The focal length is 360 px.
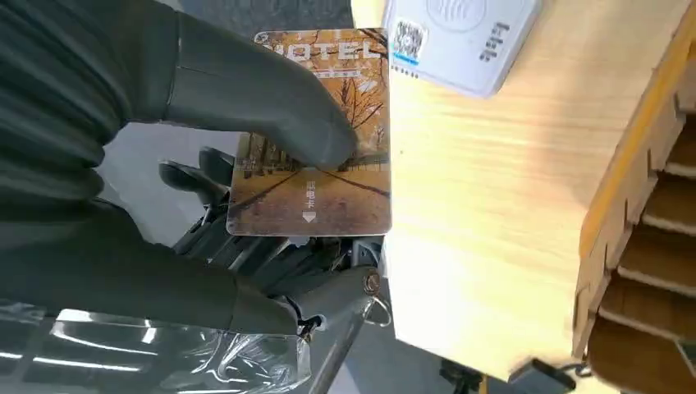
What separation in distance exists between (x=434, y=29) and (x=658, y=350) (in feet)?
0.72

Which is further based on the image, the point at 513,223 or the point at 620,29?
the point at 513,223

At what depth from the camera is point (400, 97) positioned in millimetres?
288

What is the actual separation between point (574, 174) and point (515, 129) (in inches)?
2.23

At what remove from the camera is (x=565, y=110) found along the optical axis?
240 millimetres

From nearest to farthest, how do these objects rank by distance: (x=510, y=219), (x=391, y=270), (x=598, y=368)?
1. (x=598, y=368)
2. (x=510, y=219)
3. (x=391, y=270)

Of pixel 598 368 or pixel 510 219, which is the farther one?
pixel 510 219

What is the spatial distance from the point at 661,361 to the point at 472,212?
17.0 centimetres

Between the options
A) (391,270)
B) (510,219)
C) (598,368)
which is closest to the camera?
(598,368)

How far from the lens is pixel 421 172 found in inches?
12.94

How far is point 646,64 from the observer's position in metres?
0.20

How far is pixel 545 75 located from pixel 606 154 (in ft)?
0.24

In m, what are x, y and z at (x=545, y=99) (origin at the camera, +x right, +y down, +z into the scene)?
(0.135, -0.068, 0.241)

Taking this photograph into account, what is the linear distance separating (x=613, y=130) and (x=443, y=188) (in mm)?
135

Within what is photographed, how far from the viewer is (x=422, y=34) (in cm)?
22.0

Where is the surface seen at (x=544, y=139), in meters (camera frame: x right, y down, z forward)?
(0.144, -0.044, 0.259)

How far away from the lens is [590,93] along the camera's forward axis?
227 millimetres

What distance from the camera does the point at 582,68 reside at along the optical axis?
0.22 m

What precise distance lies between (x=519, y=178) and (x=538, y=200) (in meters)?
0.03

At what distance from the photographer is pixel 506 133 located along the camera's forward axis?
26.9 cm

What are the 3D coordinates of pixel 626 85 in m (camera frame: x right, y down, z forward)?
(0.171, -0.070, 0.216)

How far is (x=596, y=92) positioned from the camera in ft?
0.74

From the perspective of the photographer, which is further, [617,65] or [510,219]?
[510,219]
